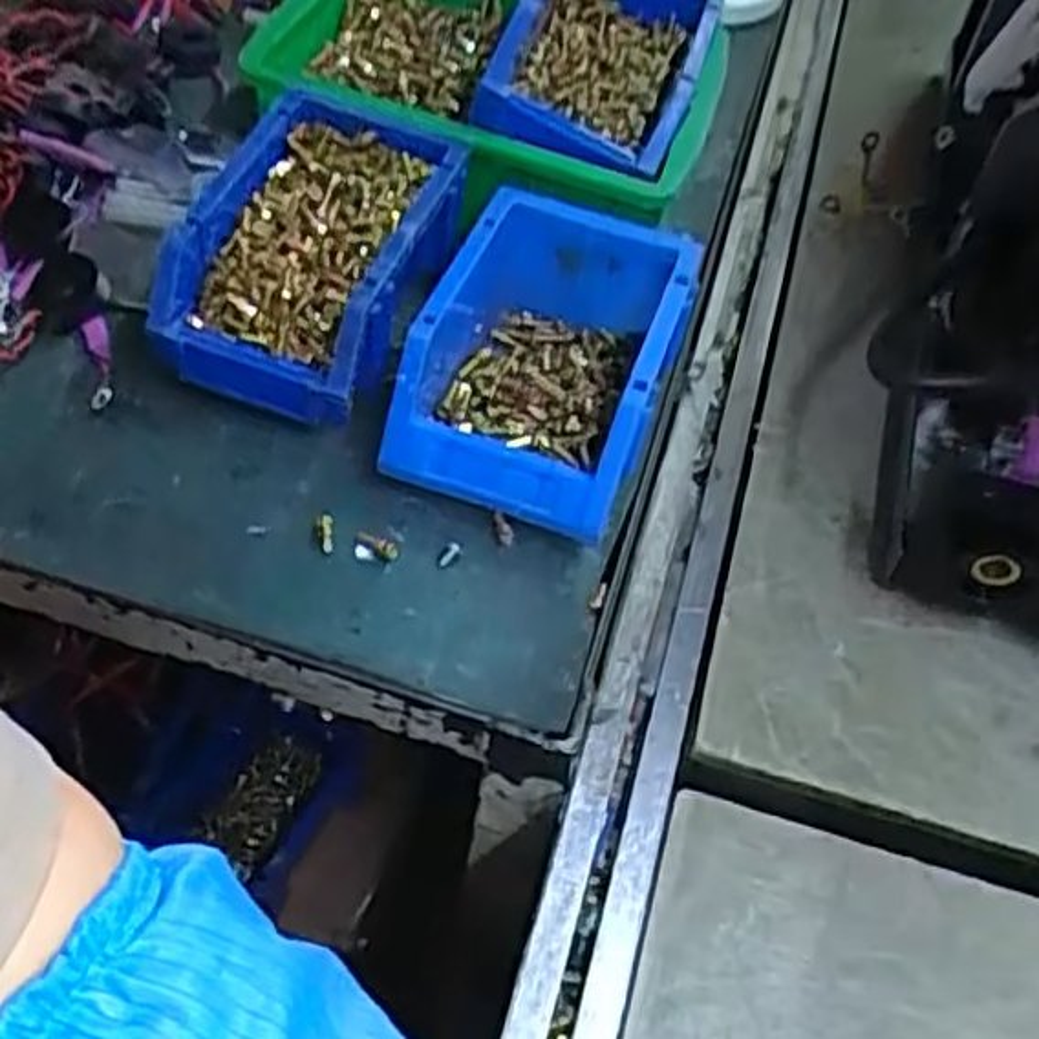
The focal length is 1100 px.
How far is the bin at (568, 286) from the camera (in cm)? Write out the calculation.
Endpoints: (589, 210), (488, 509)
Real span: about 15.3 cm
Apparent span = sqrt((589 - 488)^2 + (509 - 210)^2) = 316 px
Distance = focal length * real span / apparent span = 1100 * 15.3 / 316 = 53.3 cm
